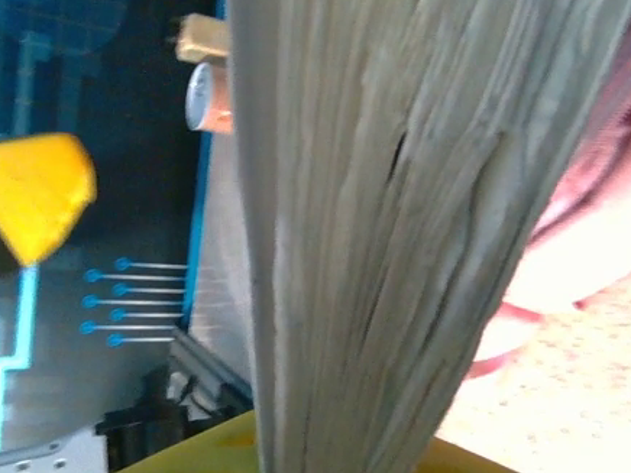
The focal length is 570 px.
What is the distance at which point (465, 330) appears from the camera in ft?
0.193

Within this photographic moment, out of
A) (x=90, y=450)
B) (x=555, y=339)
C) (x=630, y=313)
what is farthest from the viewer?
(x=90, y=450)

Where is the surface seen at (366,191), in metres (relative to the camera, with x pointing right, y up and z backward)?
(0.005, 0.004, -0.055)

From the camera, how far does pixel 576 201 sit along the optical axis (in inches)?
9.00

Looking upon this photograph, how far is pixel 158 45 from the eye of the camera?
79.6 centimetres

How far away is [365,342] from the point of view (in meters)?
0.057

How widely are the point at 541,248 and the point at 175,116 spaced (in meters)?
0.676

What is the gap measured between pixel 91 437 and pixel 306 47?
512mm

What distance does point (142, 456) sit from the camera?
19.05 inches

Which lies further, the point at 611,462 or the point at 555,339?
the point at 555,339

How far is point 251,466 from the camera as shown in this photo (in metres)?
0.071

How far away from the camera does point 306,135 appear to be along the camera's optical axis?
5.4 centimetres

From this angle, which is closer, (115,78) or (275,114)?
(275,114)

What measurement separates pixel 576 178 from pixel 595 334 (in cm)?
9.4

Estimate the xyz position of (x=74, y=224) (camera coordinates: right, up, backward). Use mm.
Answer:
(-329, 16, -764)

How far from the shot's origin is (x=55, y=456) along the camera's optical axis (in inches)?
18.62

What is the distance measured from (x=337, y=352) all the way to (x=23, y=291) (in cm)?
78.9

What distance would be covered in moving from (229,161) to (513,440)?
0.500 m

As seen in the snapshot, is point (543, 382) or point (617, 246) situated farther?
point (543, 382)

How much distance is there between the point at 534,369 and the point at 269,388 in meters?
0.280

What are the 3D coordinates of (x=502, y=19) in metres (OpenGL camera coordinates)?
(0.018, 0.021, -0.054)

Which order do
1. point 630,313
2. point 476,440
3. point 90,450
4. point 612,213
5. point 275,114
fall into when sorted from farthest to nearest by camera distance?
point 90,450
point 476,440
point 630,313
point 612,213
point 275,114

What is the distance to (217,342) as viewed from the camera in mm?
702
